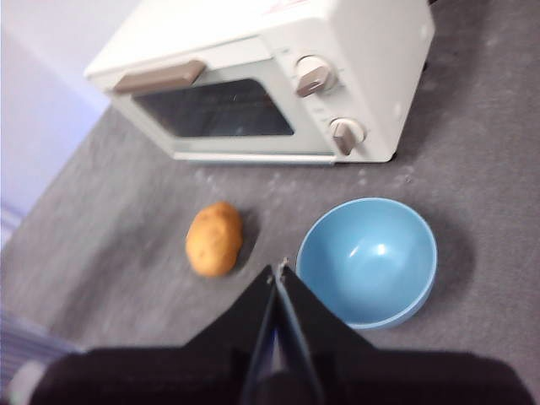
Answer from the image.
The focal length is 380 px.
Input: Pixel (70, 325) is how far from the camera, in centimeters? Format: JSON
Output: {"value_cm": 54.7}
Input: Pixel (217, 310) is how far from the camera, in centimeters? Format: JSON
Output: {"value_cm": 43.9}
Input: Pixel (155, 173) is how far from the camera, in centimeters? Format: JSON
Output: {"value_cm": 66.9}
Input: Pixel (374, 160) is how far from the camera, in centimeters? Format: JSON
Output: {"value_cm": 40.9}
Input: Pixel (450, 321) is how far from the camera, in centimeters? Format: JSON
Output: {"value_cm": 31.6}
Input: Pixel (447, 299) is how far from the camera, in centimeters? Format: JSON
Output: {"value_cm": 32.7}
